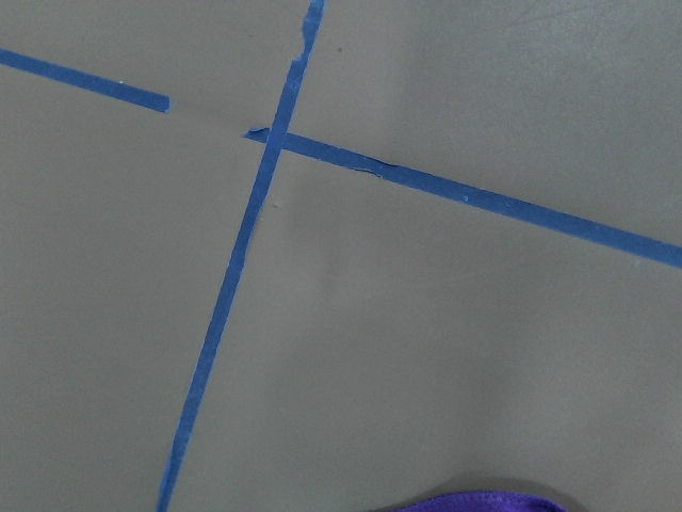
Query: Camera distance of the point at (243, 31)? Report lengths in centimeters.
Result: 29
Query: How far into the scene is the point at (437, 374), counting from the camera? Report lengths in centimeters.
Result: 27
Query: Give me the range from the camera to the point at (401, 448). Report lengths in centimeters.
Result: 27
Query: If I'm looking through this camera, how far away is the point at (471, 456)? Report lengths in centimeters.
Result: 27
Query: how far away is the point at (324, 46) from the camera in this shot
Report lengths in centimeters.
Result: 28
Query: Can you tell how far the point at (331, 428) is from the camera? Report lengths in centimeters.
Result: 28
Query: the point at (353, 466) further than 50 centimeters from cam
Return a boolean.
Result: false
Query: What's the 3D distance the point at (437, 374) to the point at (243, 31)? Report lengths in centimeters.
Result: 22
